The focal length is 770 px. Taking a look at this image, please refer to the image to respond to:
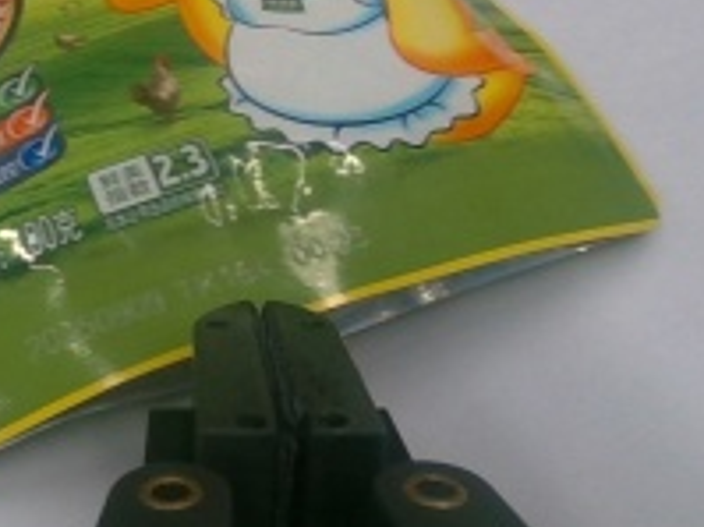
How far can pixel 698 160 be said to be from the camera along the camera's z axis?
0.158 metres

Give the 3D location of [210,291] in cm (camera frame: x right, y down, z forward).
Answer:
(-2.0, 0.4, 10.5)

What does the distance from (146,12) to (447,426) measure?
8.4cm

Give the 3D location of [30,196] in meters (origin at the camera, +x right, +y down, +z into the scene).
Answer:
(-0.047, -0.010, 0.107)

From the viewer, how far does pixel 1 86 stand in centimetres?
11.8

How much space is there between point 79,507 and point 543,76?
10.9 cm

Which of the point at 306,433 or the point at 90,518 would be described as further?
the point at 90,518

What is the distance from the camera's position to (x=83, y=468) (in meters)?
0.110

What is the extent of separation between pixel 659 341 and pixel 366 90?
0.205 ft

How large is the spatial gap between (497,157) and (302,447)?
2.91 inches

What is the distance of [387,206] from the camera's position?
0.118m

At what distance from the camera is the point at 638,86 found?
16.7 cm

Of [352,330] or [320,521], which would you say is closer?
[320,521]

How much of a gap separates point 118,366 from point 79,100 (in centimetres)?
4.5

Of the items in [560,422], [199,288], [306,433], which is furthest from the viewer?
[560,422]

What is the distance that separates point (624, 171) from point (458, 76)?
3.4 centimetres

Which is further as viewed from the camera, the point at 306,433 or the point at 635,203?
the point at 635,203

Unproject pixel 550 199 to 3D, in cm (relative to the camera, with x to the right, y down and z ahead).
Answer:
(3.0, -1.0, 13.1)

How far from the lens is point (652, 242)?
146 millimetres

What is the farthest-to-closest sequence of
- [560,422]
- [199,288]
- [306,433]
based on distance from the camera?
[560,422] → [199,288] → [306,433]

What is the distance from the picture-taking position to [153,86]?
12.0cm

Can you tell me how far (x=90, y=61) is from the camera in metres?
0.122

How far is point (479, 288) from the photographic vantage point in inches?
5.35
